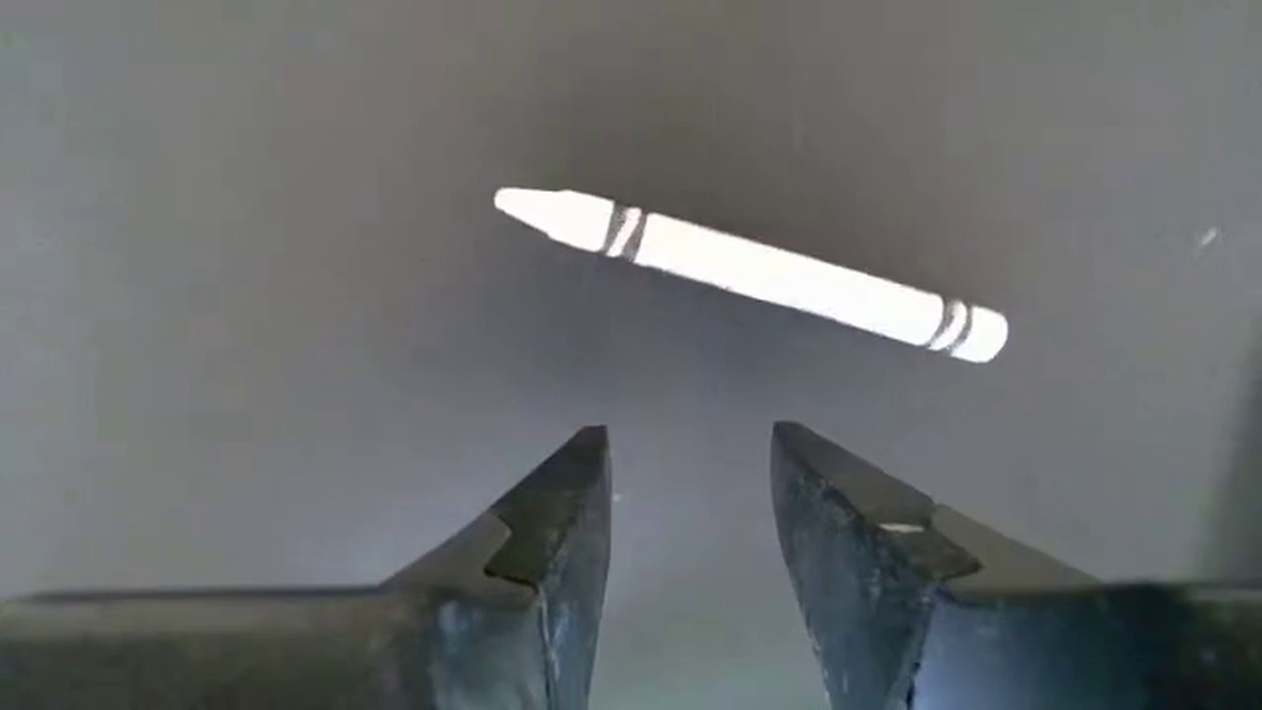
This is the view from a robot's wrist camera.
the white crayon at column 750, row 275 real-world length - 9.8 cm
depth to the white crayon at column 750, row 275 - 11.5 cm
